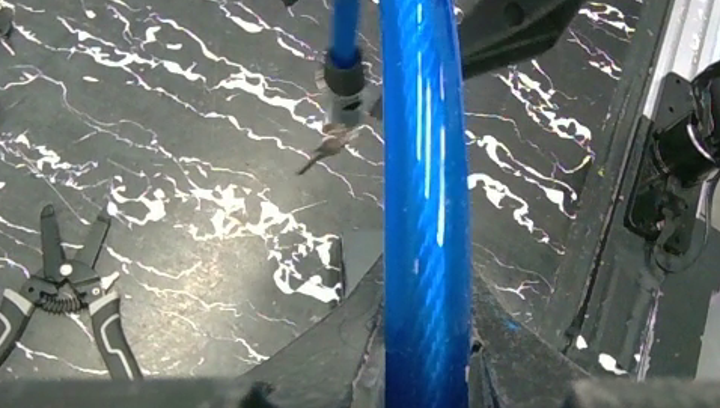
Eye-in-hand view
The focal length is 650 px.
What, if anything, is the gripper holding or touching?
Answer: The gripper appears to be holding a thick, glossy blue cable or tube.
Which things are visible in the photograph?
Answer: The photograph shows a glossy blue cable or tube, a hand tool with dark handles, a dark surface with white veins, black gripper parts, and a black fitting near a metal rail.
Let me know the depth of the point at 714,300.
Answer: 58.8 cm.
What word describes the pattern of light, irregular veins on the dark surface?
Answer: Marbled
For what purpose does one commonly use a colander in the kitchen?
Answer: Draining water from food
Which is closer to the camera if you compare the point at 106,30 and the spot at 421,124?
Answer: The spot at 421,124.
